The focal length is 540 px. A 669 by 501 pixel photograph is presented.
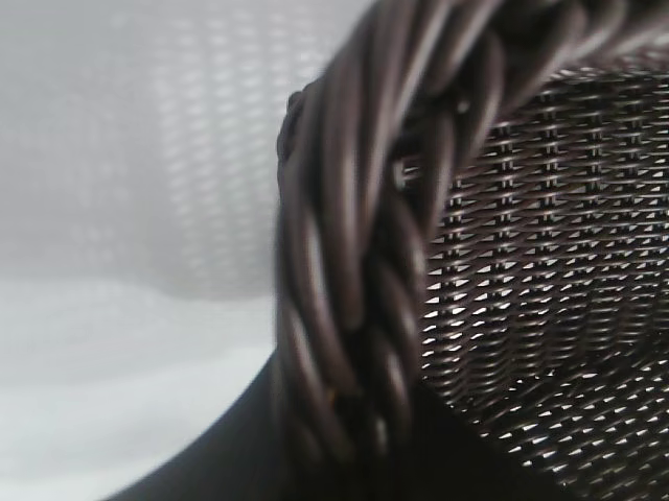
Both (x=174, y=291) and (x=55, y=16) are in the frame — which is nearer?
(x=55, y=16)

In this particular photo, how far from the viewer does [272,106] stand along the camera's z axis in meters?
0.23

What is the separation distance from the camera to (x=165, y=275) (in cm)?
23.3

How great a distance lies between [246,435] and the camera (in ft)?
0.24

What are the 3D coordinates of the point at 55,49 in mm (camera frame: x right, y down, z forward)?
(-103, -68, 197)

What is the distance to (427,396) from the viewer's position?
88mm

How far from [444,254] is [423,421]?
136 millimetres

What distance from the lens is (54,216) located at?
0.21m

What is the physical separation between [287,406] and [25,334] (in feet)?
0.59

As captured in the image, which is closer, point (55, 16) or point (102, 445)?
point (55, 16)

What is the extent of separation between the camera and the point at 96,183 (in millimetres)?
213

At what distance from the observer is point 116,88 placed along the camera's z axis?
0.21 meters

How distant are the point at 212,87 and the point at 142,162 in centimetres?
4.1

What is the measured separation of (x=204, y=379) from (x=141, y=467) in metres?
0.05

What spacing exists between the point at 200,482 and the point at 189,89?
0.605 feet

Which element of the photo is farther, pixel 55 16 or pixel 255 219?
pixel 255 219

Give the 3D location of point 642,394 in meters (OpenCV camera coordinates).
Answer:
(0.135, 0.070, 0.244)

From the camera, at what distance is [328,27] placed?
231 mm

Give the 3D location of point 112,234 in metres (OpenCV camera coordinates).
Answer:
(-0.093, -0.001, 0.220)

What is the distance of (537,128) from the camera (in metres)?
0.21

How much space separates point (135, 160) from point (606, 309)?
218 millimetres
